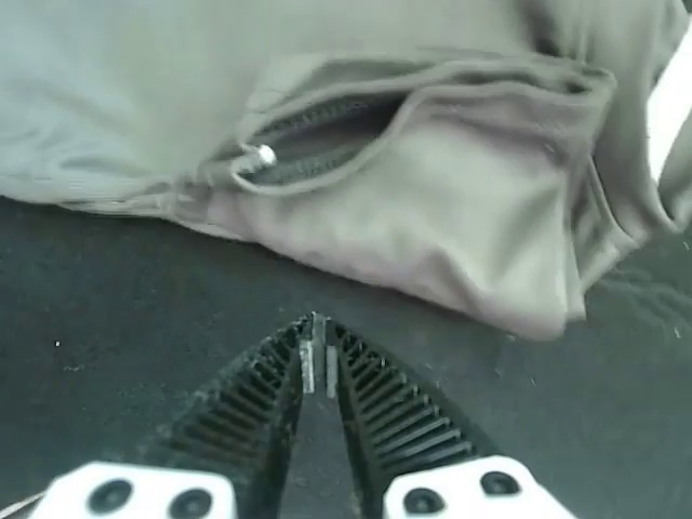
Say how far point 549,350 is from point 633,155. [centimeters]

about 9.1 centimetres

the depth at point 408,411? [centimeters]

about 9.7 centimetres

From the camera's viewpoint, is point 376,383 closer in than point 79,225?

yep

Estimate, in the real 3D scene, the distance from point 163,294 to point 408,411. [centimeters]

about 12.5 centimetres

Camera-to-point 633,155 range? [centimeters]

about 14.6 centimetres

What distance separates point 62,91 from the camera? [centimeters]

about 15.7 centimetres

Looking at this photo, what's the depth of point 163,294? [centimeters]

about 18.7 centimetres

